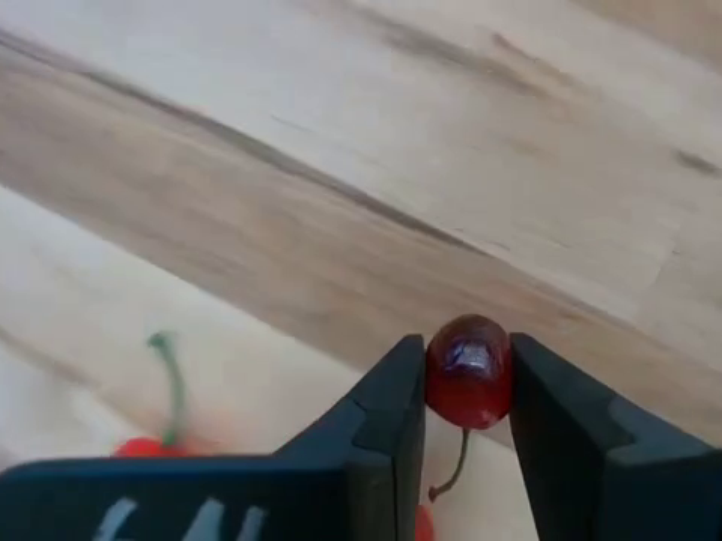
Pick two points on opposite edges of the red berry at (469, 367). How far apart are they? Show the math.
True span ≈ 2.3 cm
Edges: (469, 314), (469, 427)
Apparent span = 427 - 314 = 113 px
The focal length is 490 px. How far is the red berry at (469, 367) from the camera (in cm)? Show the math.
Depth = focal length · true span / apparent span = 490 · 2.3 / 113 = 10.0 cm
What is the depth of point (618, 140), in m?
0.105
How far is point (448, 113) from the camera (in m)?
0.110
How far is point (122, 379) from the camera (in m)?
0.143
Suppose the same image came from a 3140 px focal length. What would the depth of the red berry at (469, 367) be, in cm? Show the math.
Depth = focal length · true span / apparent span = 3140 · 2.3 / 113 = 63.9 cm
